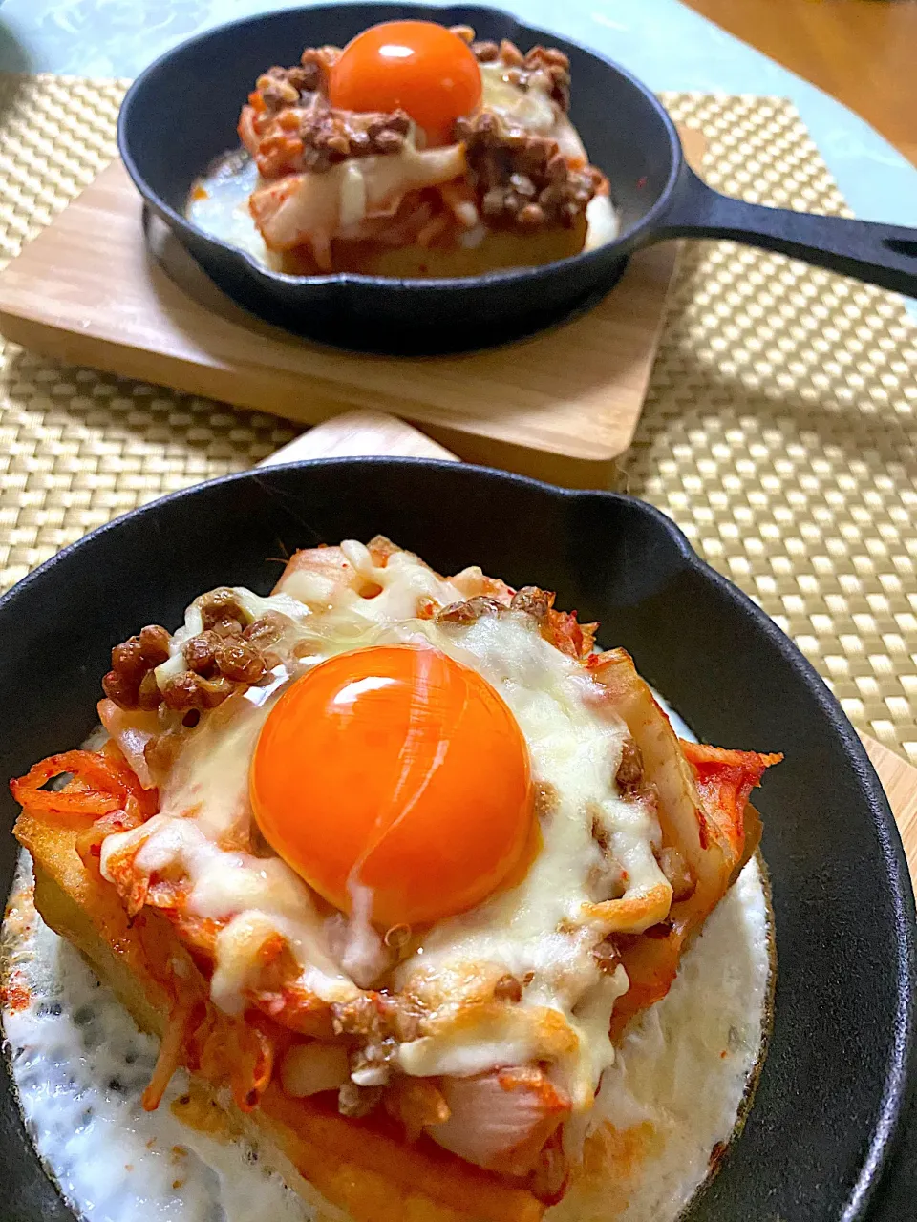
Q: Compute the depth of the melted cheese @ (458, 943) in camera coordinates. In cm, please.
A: It's roughly 19.1 centimeters from the lens.
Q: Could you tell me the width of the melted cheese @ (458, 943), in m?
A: Best guess: 0.083 meters.
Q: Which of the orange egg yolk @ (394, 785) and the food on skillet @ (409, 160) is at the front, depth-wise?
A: The orange egg yolk is closest.
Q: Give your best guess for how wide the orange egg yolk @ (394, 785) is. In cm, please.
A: Around 3.9 centimeters, I'd say.
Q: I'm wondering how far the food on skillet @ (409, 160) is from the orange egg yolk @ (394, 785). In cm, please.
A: About 20.1 centimeters.
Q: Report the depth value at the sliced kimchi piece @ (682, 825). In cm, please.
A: The sliced kimchi piece @ (682, 825) sits about 20.9 centimeters away.
